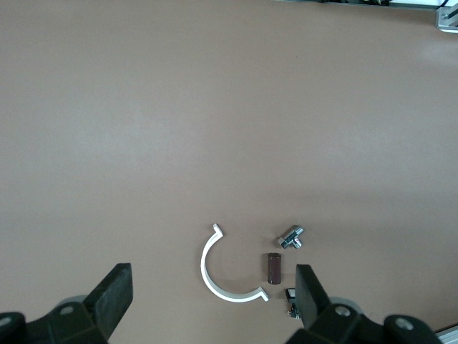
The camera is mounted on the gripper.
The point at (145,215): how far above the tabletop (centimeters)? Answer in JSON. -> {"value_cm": 0.0}
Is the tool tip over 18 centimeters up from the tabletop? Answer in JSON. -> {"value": true}
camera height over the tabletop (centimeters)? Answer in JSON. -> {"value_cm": 60.2}
